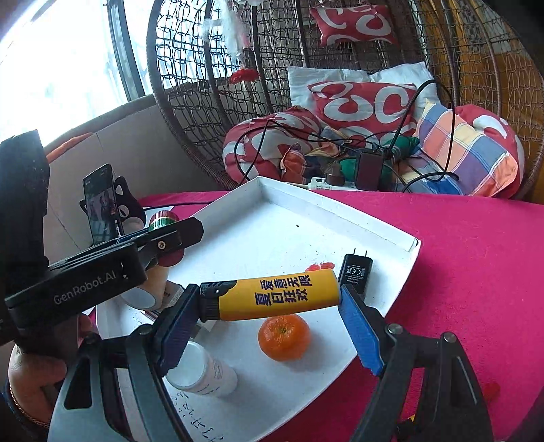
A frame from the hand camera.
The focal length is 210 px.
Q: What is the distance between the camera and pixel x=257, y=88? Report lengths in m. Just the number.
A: 0.616
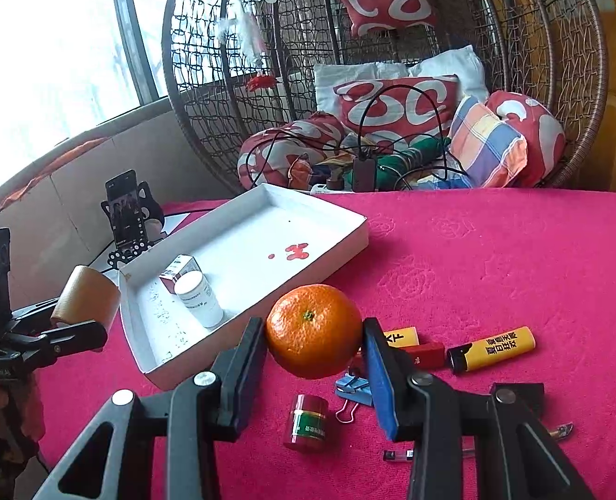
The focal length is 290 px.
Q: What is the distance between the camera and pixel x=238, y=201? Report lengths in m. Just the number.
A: 0.494
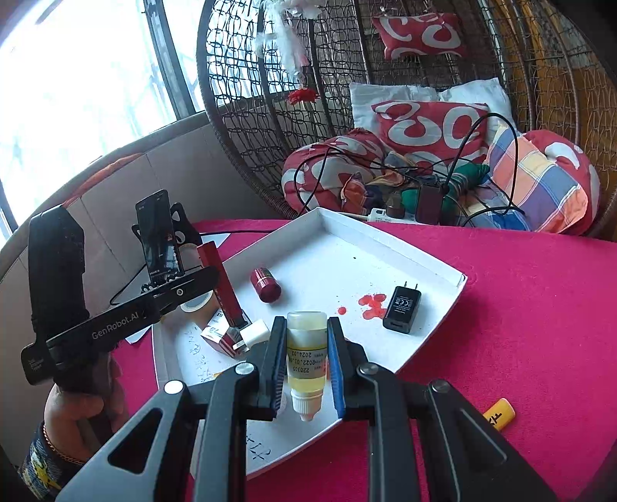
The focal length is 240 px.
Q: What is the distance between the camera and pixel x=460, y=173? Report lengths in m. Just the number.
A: 0.448
